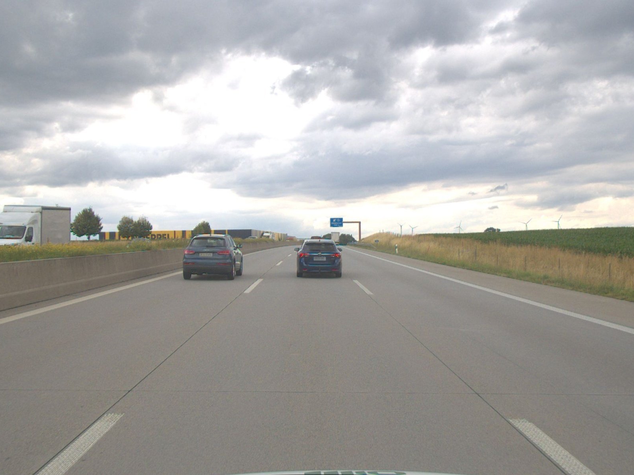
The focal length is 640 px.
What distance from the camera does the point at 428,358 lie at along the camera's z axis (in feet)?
27.0

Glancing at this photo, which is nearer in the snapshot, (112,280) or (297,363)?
(297,363)

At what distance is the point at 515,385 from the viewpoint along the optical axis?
675 centimetres

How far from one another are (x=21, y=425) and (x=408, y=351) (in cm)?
500

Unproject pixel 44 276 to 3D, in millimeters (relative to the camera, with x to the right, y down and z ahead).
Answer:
(-6432, 880, 15140)

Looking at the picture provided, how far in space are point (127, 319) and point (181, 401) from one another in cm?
621

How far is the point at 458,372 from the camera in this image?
7.44 meters

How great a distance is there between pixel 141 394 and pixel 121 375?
90 cm

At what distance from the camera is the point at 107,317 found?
12.0 meters

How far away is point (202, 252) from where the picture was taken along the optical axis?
20.3 metres

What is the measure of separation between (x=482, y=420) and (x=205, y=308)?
900 cm

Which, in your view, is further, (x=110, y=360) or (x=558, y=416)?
(x=110, y=360)

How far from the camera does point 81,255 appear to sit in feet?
59.8

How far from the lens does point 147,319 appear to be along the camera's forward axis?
38.9 feet

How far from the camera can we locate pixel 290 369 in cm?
752

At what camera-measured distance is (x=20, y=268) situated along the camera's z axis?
13.9m

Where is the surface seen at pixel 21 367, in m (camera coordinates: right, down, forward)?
(-3.41, 1.43, 7.41)

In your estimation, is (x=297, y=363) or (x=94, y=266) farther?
(x=94, y=266)

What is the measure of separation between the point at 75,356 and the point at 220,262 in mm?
12280

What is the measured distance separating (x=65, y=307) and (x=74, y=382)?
24.4 ft

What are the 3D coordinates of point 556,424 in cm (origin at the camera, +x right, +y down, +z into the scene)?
(199, 149, 533)

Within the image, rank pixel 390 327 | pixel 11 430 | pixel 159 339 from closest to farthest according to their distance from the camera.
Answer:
pixel 11 430, pixel 159 339, pixel 390 327

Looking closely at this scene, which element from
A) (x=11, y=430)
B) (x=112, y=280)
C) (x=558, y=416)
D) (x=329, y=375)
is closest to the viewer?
(x=11, y=430)
